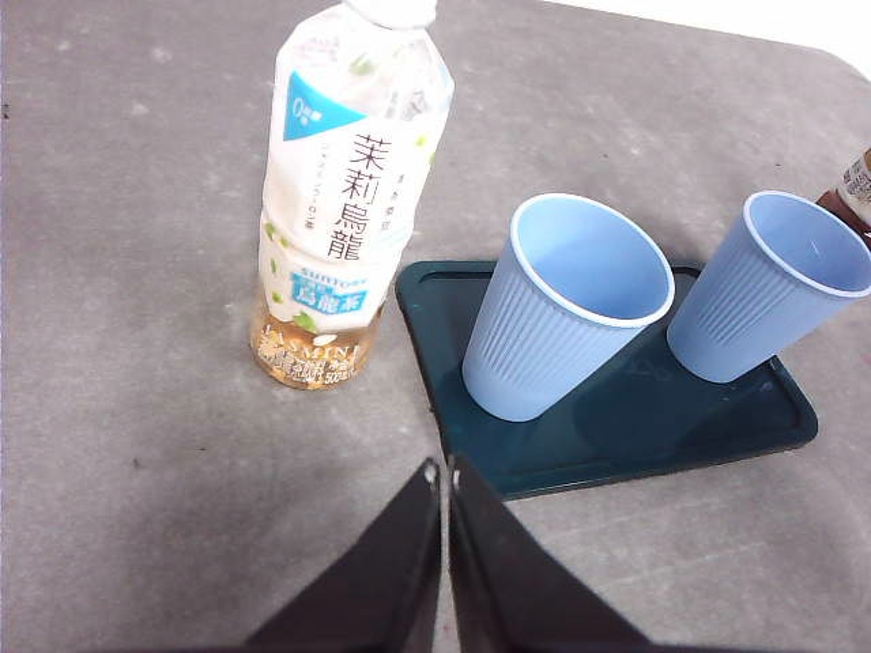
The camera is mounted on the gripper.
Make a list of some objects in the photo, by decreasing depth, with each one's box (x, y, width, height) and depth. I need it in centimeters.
- dark green tray: [396, 261, 422, 237]; 38.3 cm
- light blue cup: [463, 193, 211, 229]; 34.2 cm
- light blue cup: [667, 192, 204, 190]; 33.9 cm
- plastic tea bottle: [250, 0, 203, 389]; 21.1 cm

